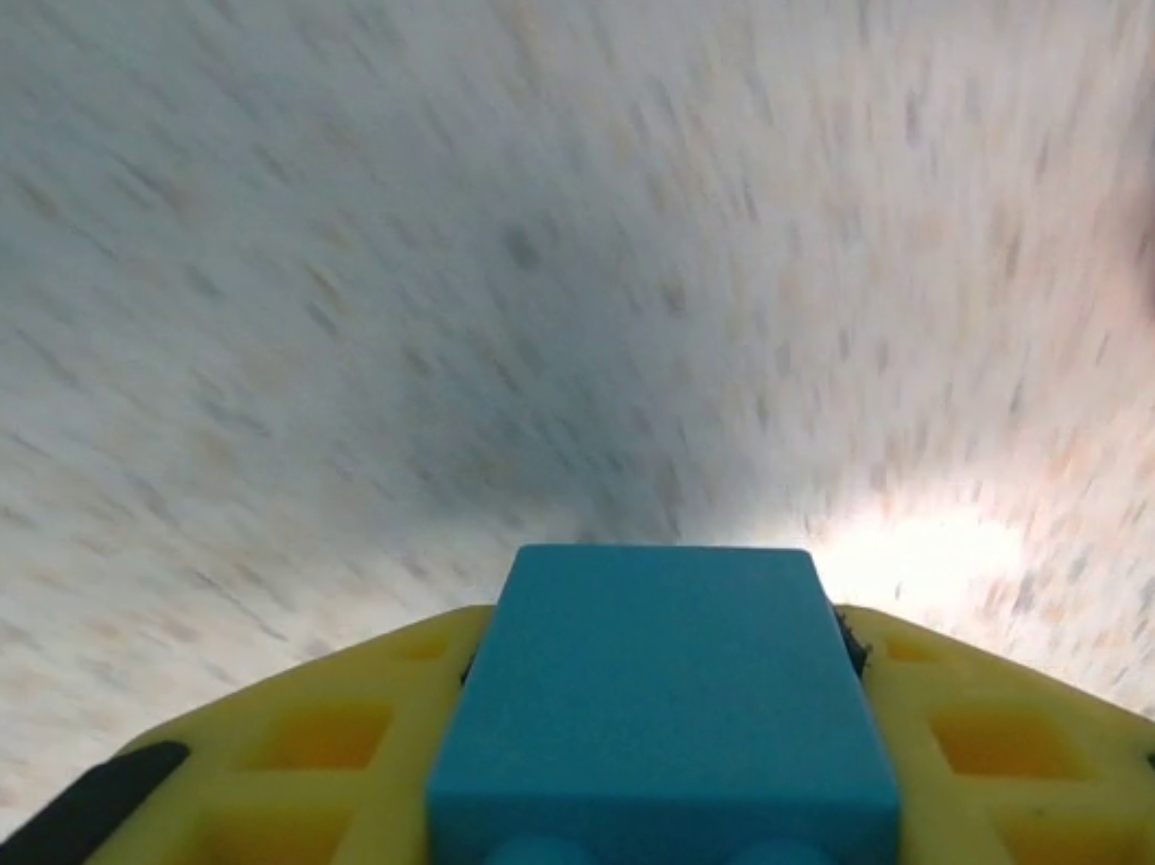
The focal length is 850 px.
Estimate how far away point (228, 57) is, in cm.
11.9
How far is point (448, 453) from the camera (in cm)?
12.9
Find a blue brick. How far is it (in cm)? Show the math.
Pixel: (662, 711)
Endpoints: (459, 707), (867, 707)
Size in pixels = 867 - 459 = 408 px
True size ≈ 3.2 cm
Distance = focal length × true size / size in pixels = 850 × 3.2 / 408 = 6.7 cm
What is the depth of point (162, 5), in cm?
11.7
